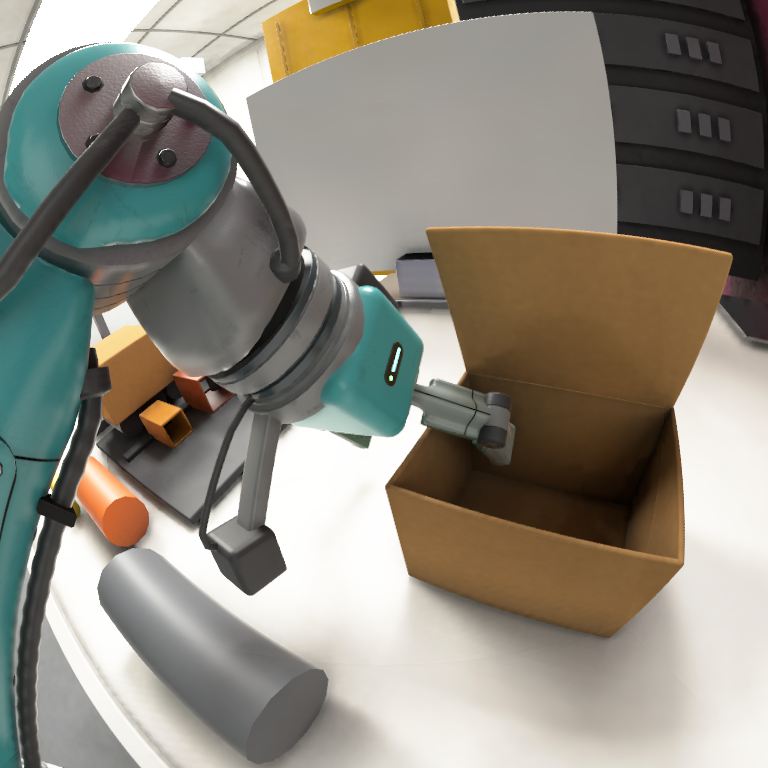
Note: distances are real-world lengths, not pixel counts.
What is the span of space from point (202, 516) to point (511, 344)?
0.533 feet

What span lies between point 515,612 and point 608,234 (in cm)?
19.0

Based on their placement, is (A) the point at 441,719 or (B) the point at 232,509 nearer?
(A) the point at 441,719

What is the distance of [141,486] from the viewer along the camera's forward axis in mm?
302

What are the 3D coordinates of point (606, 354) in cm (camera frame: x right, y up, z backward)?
(10.7, 1.4, -14.9)

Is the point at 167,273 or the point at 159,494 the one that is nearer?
the point at 167,273

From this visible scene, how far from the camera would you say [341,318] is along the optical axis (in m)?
0.125

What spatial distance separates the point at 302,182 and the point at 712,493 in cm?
70.3

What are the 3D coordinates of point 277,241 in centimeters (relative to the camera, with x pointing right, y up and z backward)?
(-3.3, 4.4, -10.0)

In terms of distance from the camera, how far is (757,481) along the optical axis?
6.64 inches

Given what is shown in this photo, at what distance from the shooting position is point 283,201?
8.5 cm

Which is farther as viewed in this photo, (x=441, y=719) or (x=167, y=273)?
(x=441, y=719)

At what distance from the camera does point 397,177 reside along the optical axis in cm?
48.7

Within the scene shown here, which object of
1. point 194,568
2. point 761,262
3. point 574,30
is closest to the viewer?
point 194,568

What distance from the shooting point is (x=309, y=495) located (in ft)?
0.885

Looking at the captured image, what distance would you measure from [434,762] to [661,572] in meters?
0.137

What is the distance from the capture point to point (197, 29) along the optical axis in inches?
83.05

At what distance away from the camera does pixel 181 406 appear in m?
0.391

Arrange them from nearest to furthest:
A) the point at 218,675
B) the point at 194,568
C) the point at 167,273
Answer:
the point at 167,273 < the point at 218,675 < the point at 194,568

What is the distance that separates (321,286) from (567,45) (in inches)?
19.58

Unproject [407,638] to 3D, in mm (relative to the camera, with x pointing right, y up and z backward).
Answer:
(13, -142, -164)

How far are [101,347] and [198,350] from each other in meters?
0.397

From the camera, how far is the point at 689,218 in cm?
51.4
